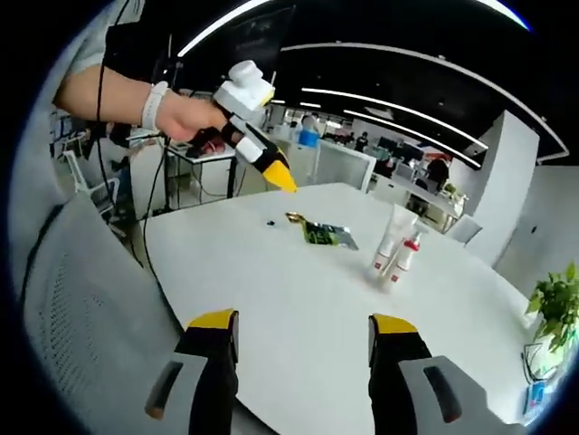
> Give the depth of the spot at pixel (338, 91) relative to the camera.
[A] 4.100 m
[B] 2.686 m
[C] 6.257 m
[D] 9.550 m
A
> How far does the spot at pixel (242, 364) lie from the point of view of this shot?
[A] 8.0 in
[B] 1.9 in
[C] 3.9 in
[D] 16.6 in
A
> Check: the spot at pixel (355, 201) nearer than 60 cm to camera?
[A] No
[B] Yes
A
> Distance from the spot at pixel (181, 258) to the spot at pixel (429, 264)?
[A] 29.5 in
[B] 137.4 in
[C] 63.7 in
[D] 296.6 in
A
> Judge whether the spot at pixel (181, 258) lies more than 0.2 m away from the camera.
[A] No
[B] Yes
B
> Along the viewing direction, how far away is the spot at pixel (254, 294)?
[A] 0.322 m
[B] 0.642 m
A
